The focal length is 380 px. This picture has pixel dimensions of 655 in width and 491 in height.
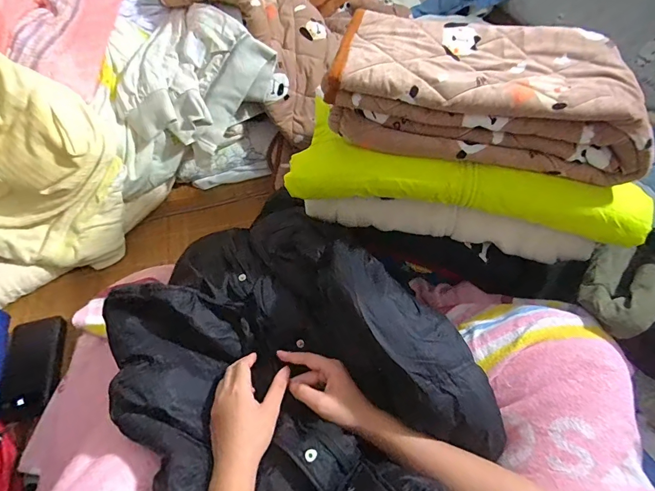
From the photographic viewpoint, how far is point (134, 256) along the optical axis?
2.616ft

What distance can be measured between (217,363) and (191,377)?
0.042 meters

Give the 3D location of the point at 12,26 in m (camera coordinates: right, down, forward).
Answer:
(-0.581, -0.409, 0.727)

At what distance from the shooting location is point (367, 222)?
0.611 metres

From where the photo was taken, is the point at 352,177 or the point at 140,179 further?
the point at 140,179

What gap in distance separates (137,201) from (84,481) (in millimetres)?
541

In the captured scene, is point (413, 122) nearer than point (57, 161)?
Yes

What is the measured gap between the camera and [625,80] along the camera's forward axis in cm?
45.8

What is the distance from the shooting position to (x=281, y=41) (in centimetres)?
79.6

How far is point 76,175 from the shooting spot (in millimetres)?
680

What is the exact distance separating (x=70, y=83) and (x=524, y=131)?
0.782 meters

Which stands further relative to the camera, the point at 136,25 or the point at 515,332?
the point at 136,25

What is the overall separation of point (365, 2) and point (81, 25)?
27.60 inches

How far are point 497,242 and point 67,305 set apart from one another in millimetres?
762

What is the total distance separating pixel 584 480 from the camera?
1.393 ft

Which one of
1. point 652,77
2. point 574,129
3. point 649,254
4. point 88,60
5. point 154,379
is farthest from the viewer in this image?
point 652,77

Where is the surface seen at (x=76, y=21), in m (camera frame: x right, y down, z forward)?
(-0.490, -0.440, 0.759)

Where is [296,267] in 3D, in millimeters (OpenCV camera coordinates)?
(-45, 31, 580)

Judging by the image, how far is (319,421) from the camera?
1.518ft

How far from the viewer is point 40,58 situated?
0.726 metres

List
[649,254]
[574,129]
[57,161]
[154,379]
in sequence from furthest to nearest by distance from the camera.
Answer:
1. [57,161]
2. [649,254]
3. [154,379]
4. [574,129]

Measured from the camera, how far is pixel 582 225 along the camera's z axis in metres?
0.486

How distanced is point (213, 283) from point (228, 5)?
54.8 cm
